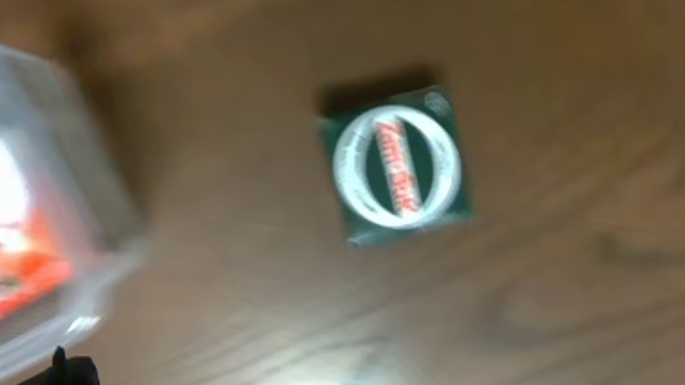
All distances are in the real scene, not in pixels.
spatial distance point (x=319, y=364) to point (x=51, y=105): 183 millimeters
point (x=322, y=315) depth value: 308 millimeters
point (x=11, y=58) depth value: 282 millimeters
